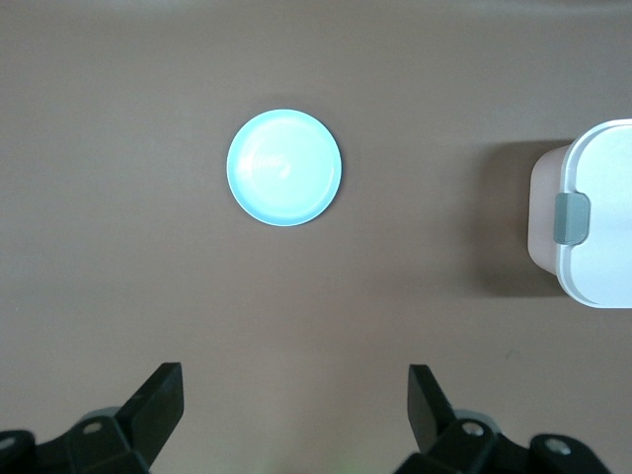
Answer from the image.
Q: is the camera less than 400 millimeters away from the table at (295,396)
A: nope
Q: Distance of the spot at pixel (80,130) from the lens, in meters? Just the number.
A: 0.636
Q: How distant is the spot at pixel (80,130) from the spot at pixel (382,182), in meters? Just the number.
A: 0.512
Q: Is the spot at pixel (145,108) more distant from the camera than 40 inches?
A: nope
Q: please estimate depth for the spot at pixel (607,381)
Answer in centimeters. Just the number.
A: 66.3
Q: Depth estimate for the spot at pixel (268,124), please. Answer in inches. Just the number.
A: 24.2
